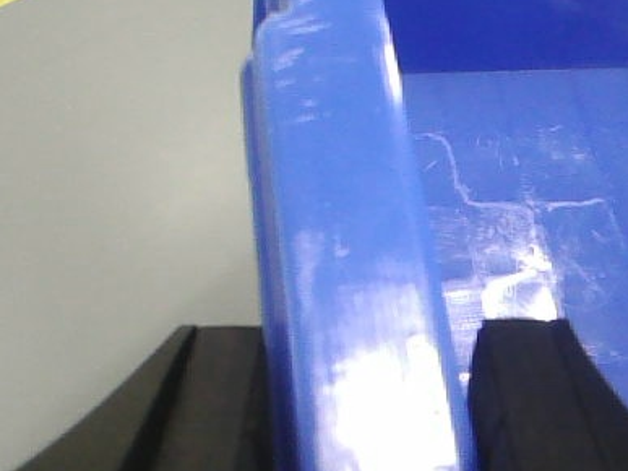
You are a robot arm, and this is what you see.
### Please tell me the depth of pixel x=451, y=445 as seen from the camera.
approx. 0.094 m

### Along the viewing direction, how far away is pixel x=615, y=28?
approx. 0.304 m

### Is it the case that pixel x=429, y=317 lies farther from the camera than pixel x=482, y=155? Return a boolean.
false

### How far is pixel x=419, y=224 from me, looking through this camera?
approx. 0.108 m

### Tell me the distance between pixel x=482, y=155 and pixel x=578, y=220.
approx. 0.046 m

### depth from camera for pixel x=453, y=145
approx. 0.326 m

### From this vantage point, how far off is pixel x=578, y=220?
approx. 0.312 m

